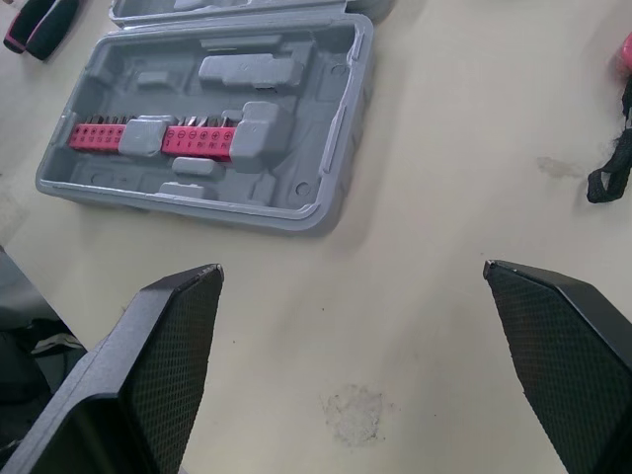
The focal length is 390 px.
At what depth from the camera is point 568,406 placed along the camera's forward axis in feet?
0.23

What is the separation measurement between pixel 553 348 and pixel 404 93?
0.16m

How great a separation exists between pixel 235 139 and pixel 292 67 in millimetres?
53

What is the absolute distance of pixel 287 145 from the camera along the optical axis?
20.8 cm

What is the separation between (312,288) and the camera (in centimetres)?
18.5

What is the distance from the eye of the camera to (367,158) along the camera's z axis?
7.80 inches

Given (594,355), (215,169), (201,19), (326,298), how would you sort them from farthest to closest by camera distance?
1. (201,19)
2. (215,169)
3. (326,298)
4. (594,355)

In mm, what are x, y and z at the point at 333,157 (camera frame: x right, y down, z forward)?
(8, -37, 184)

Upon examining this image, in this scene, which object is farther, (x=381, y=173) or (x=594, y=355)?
(x=381, y=173)

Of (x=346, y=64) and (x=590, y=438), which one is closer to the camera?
(x=590, y=438)

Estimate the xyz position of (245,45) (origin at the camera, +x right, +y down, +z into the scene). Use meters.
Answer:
(-0.043, -0.117, 0.239)

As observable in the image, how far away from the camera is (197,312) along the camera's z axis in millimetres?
81

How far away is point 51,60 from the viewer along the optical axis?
0.34 meters

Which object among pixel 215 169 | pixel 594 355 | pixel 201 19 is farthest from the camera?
pixel 201 19

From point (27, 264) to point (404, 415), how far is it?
24.4cm

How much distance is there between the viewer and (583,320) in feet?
0.21

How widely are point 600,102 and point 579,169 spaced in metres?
0.04

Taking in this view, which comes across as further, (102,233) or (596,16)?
(102,233)

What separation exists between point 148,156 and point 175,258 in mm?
66

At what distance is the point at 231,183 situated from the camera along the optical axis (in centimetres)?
21.1

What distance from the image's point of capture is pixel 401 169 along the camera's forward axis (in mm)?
191

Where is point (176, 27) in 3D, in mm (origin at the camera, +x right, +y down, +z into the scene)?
(-93, -139, 257)

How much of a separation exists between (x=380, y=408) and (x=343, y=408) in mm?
16
